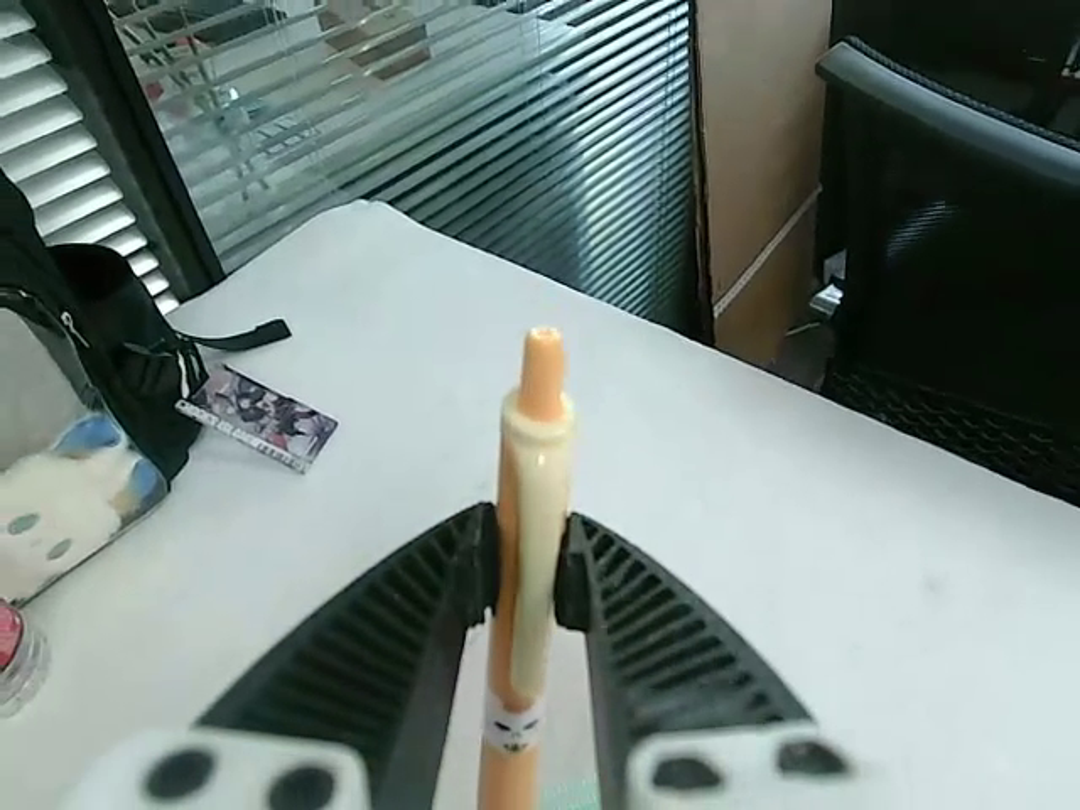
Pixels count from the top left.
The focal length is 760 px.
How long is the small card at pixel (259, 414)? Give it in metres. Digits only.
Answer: 0.091
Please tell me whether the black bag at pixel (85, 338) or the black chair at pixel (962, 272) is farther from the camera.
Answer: black chair
